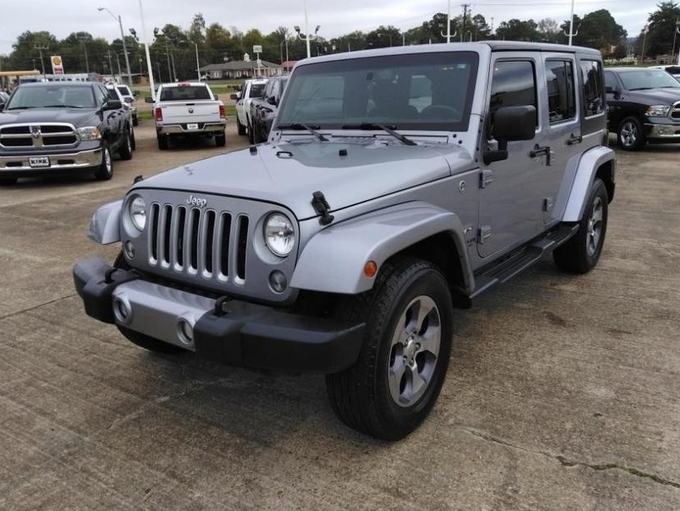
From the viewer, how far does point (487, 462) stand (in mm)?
2720

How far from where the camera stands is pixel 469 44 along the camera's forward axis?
3691 mm

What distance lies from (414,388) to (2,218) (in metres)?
7.15

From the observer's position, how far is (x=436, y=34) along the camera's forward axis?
58.4 m

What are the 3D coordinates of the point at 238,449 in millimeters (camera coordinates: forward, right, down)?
(2871, -493, 946)

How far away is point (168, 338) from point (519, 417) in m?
1.82

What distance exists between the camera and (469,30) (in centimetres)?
6549

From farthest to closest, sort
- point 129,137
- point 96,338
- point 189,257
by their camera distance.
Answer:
point 129,137 → point 96,338 → point 189,257

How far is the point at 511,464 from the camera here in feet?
8.87

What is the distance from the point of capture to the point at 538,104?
13.7 feet

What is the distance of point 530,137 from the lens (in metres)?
3.28

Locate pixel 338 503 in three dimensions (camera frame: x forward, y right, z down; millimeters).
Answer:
(2491, -7, 1046)

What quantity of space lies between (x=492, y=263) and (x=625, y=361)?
1.01m

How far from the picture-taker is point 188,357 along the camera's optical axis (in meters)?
3.85

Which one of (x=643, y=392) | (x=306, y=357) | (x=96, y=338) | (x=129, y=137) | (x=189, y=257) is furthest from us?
(x=129, y=137)

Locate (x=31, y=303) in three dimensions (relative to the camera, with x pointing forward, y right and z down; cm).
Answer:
(481, -252, 39)

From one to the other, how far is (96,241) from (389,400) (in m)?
1.79

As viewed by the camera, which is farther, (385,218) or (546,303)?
(546,303)

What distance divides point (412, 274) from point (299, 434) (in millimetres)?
1028

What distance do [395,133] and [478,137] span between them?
0.50 metres

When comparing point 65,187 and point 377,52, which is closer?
point 377,52

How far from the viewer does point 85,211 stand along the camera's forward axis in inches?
323

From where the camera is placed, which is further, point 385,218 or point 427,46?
point 427,46
